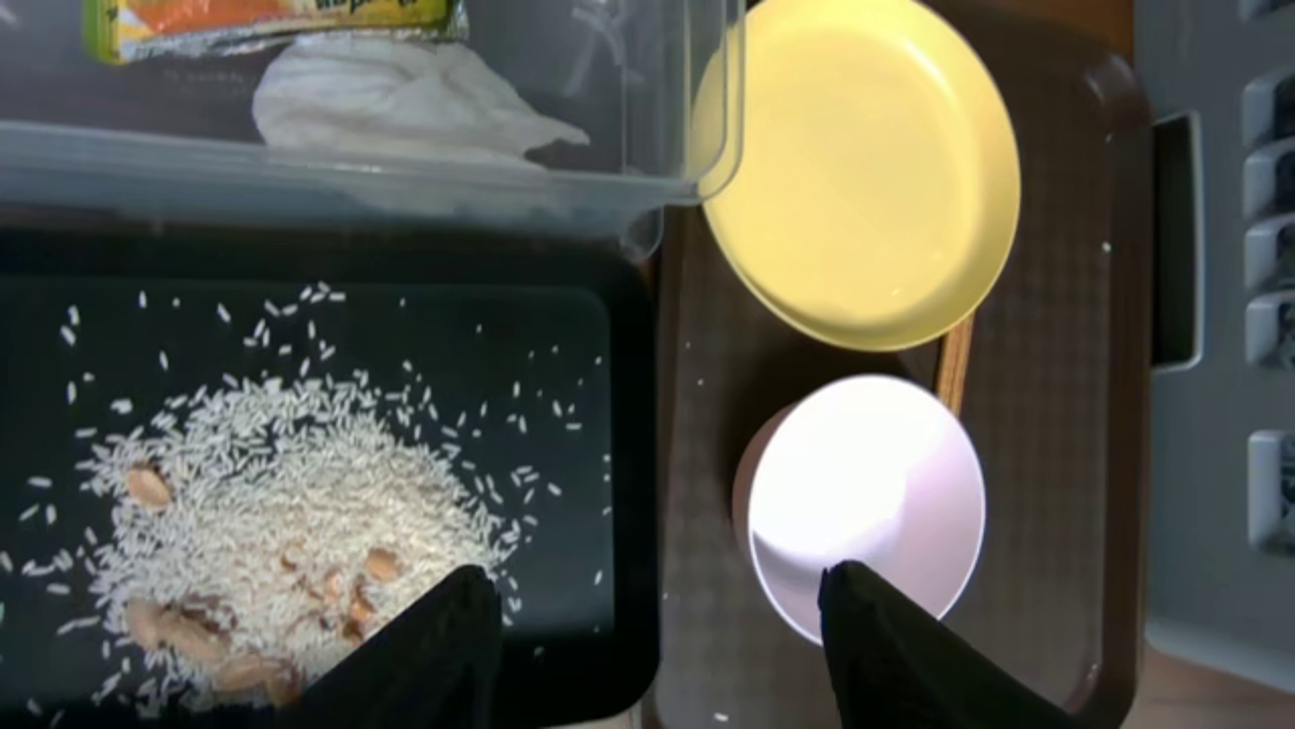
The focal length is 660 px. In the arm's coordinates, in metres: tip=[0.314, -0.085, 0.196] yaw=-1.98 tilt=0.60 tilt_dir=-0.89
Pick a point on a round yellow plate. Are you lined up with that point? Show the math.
Round yellow plate: pixel (865, 209)
Going straight down, the gripper lands at: (507, 471)
Error right in the image ≈ 0.180 m
Error up in the image ≈ 0.134 m
Image right, in the arm's axes = (cos(yaw), sin(yaw)) = (cos(-1.98), sin(-1.98)) = (-0.398, -0.917)
Image up, in the arm's axes = (-sin(yaw), cos(yaw)) = (0.917, -0.398)
Move = error right * image right + error up * image up = 0.180 * (-0.398, -0.917) + 0.134 * (0.917, -0.398) = (0.051, -0.218) m
Goal = tip + move = (0.314, -0.085) + (0.051, -0.218) = (0.365, -0.303) m
Distance to move = sqrt(0.051^2 + (-0.218)^2) = 0.224 m
Lined up (within 0.02 m)? 0.224 >= 0.02, so no
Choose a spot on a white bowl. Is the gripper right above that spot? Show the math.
White bowl: pixel (860, 482)
Going straight down, the gripper lands at: (507, 471)
Error right in the image ≈ 0.176 m
Error up in the image ≈ -0.009 m
Image right, in the arm's axes = (cos(yaw), sin(yaw)) = (cos(-1.98), sin(-1.98)) = (-0.398, -0.917)
Image up, in the arm's axes = (-sin(yaw), cos(yaw)) = (0.917, -0.398)
Move = error right * image right + error up * image up = 0.176 * (-0.398, -0.917) + (-0.009) * (0.917, -0.398) = (-0.078, -0.158) m
Goal = tip + move = (0.314, -0.085) + (-0.078, -0.158) = (0.236, -0.243) m
Distance to move = sqrt((-0.078)^2 + (-0.158)^2) = 0.176 m
Lined up (within 0.02 m)? 0.176 >= 0.02, so no
